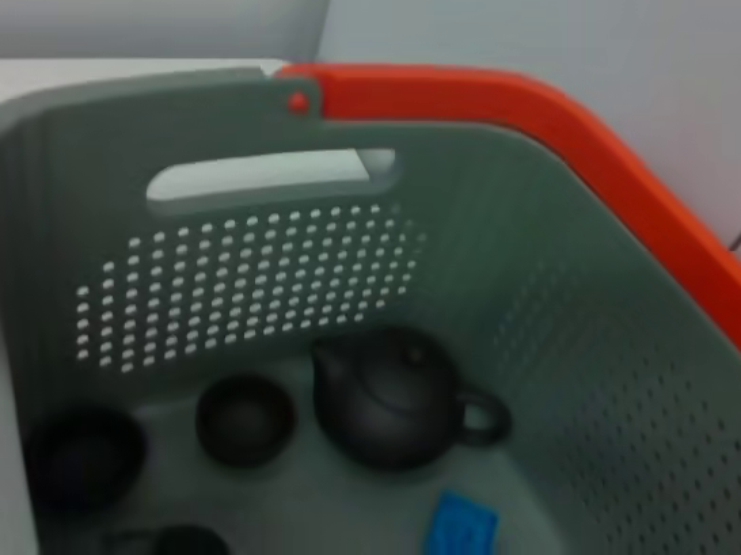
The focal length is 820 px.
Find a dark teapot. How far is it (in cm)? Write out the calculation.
Pixel: (390, 395)
Endpoints: (398, 329), (422, 465)
Size in the image = sqrt((422 - 398)^2 + (465 - 329)^2) = 138 px
Actual size: about 7.0 cm
Distance = focal length * actual size / size in the image = 820 * 7.0 / 138 = 41.6 cm
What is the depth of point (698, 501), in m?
0.354
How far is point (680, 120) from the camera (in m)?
0.388
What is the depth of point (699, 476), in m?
0.352
